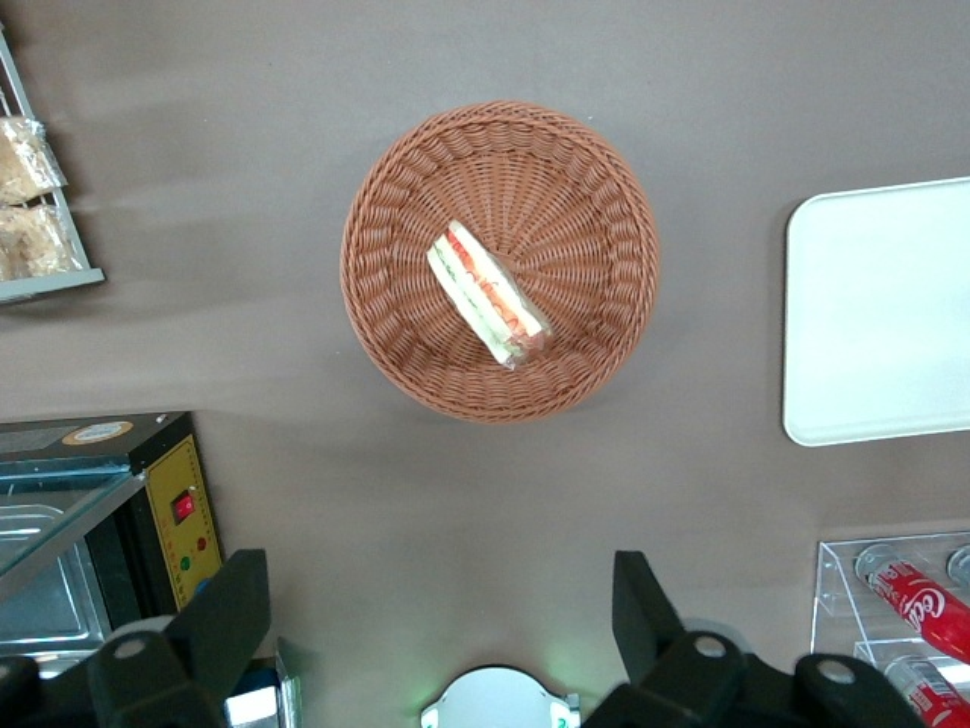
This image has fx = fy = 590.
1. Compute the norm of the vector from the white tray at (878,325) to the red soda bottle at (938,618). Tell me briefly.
Best guess: 28.9 cm.
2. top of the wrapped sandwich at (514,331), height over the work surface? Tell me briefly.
Its top is 12.6 cm up.
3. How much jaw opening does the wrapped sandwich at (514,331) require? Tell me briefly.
Best guess: 5.3 cm.
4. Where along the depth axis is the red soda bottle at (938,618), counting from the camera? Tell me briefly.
Approximately 56.0 cm.
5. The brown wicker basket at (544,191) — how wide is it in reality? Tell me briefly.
roughly 29.0 cm
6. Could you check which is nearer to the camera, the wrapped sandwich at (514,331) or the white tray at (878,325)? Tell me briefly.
The wrapped sandwich is closest.
